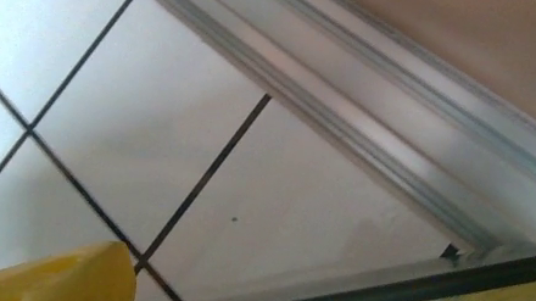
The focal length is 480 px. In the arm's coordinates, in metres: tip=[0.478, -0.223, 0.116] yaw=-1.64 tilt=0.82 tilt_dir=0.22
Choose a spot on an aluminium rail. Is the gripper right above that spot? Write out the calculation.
Aluminium rail: at (336, 93)
Spot straight below the gripper: (410, 251)
Offset right in the image ≈ -0.028 m
Offset up in the image ≈ 0.066 m
Image right, in the arm's axes = (cos(yaw), sin(yaw)) = (cos(-1.64), sin(-1.64)) = (-0.069, -0.998)
Image up, in the arm's axes = (-sin(yaw), cos(yaw)) = (0.998, -0.069)
Move = offset right × image right + offset up × image up = -0.028 × (-0.069, -0.998) + 0.066 × (0.998, -0.069) = (0.068, 0.023) m
Goal = tip + move = (0.478, -0.223) + (0.068, 0.023) = (0.546, -0.200) m
Distance to move = √(0.068² + 0.023²) = 0.072 m
Lined up (within 0.02 m)? 0.072 ≥ 0.02, so no
